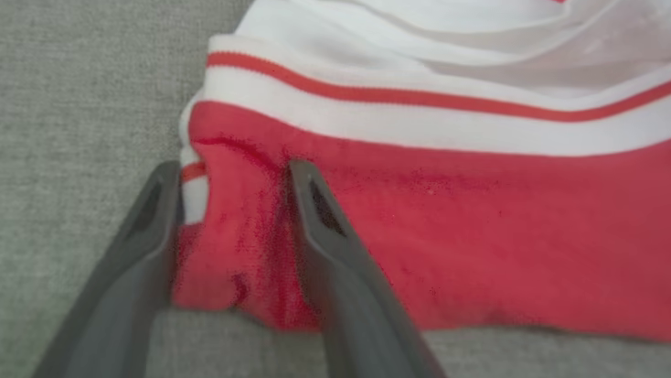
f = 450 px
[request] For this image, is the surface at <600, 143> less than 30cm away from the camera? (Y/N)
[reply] Y
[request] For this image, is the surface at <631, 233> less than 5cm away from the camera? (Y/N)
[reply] N
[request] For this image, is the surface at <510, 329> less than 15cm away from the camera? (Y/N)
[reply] Y
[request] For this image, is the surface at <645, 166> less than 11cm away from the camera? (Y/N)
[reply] N
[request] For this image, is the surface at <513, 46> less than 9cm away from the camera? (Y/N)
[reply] N
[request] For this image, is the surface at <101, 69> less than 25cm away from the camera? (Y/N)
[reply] Y
